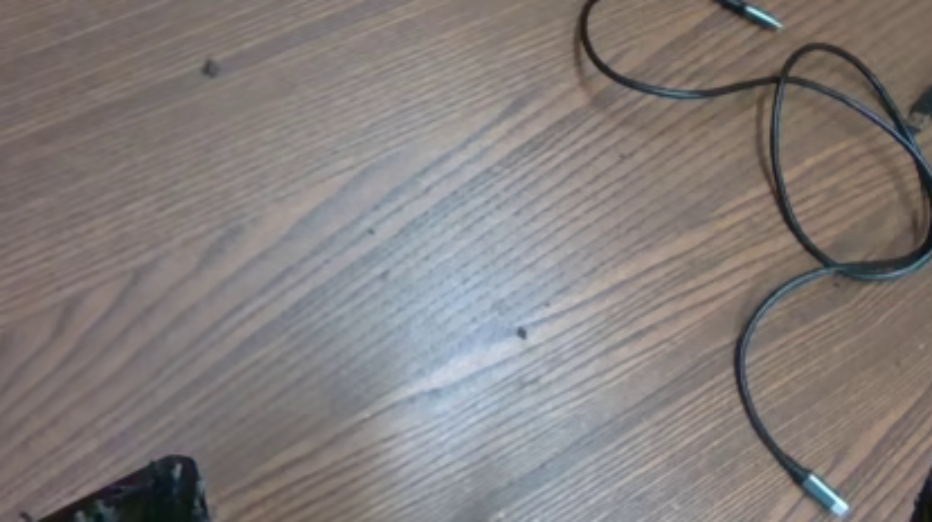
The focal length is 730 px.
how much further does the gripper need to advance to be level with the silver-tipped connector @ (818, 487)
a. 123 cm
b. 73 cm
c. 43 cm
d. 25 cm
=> d. 25 cm
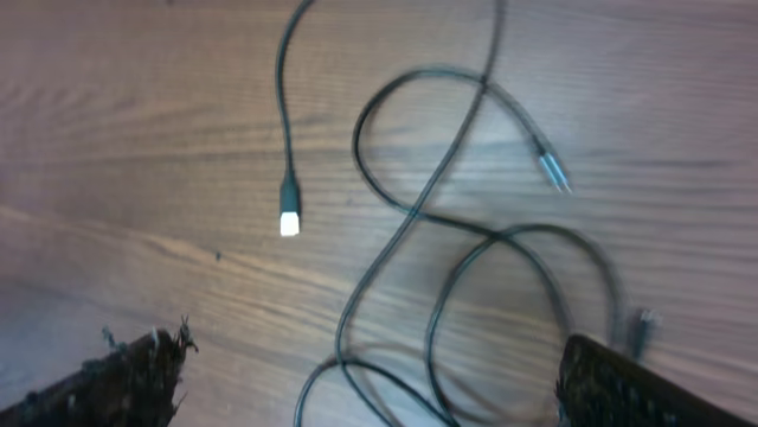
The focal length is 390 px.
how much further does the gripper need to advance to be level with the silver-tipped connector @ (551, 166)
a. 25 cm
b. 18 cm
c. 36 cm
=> b. 18 cm
